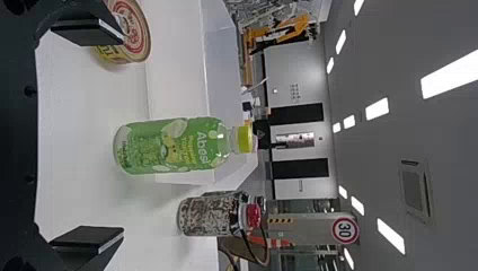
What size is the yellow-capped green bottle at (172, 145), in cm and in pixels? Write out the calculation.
Real span ≈ 15.8 cm
Edge pixels: (114, 149), (252, 141)
Span in pixels = sqrt((252 - 114)^2 + (149 - 141)^2) = 138 px
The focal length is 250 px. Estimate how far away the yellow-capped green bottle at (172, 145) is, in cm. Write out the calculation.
Distance from the camera = focal length * real span / span in pixels = 250 * 15.8 / 138 = 28.6 cm
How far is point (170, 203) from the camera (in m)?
0.40
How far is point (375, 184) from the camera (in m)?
5.25
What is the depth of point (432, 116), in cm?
310.0
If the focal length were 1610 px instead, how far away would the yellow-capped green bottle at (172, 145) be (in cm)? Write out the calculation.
Distance from the camera = focal length * real span / span in pixels = 1610 * 15.8 / 138 = 184.3 cm
